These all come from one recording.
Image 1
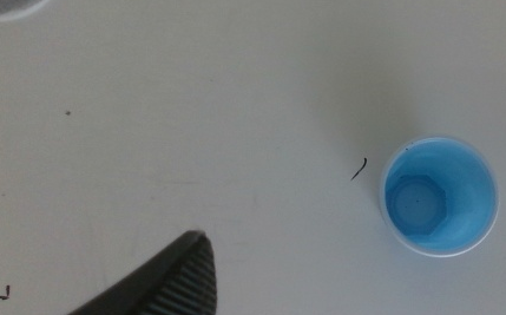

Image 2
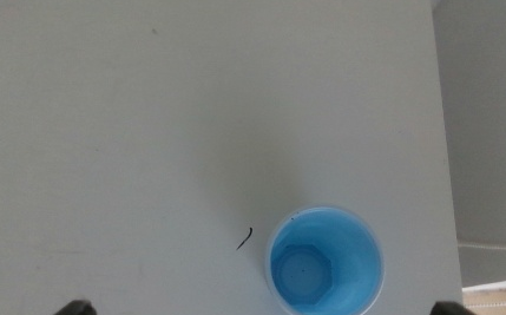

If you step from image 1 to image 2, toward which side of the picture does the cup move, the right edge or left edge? left edge
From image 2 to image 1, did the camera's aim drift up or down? down
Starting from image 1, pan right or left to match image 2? right
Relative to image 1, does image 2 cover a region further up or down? up
